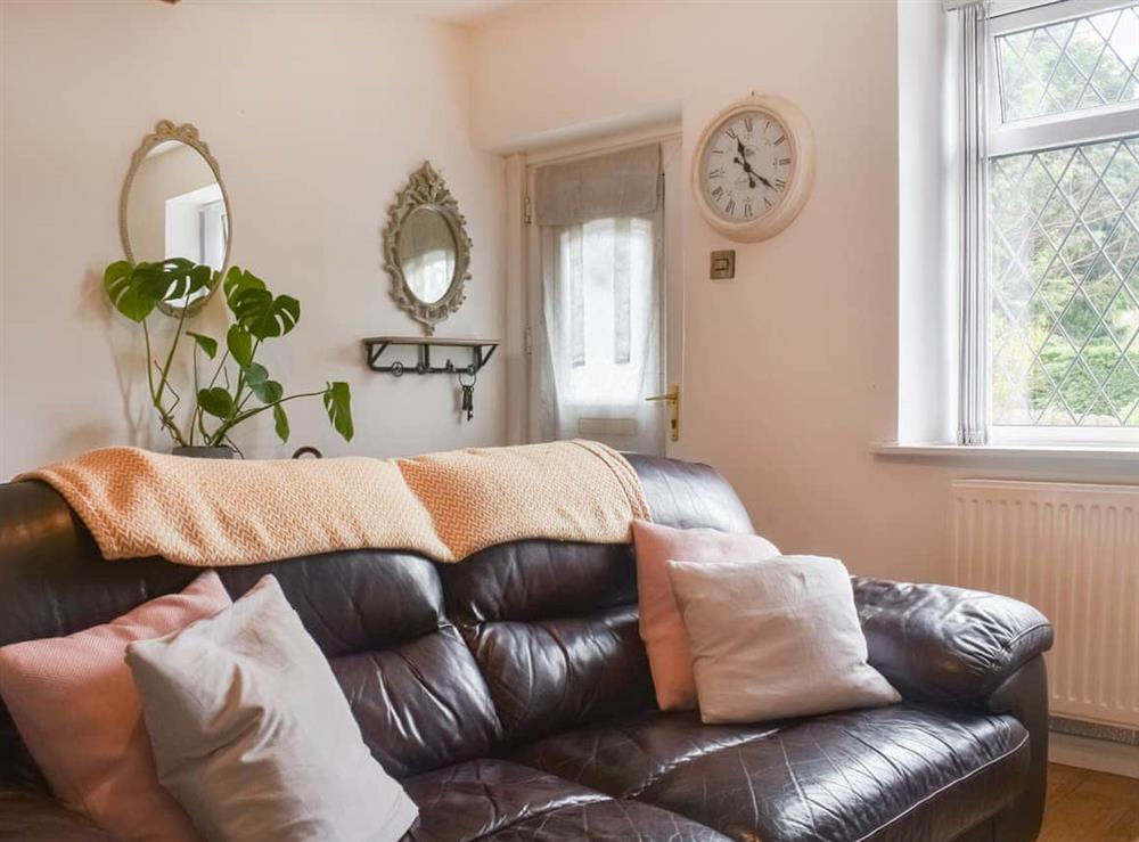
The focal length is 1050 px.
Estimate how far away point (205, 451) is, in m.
3.266
